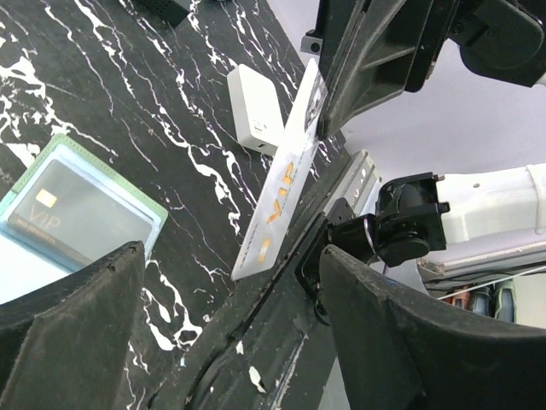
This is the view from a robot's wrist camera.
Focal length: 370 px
Relative to the pale credit card seen at column 287, row 175, the black VIP card seen at column 66, row 215 in camera depth is farther.
Left/right direction to push the black VIP card seen at column 66, row 215 to the pale credit card seen at column 287, row 175: right.
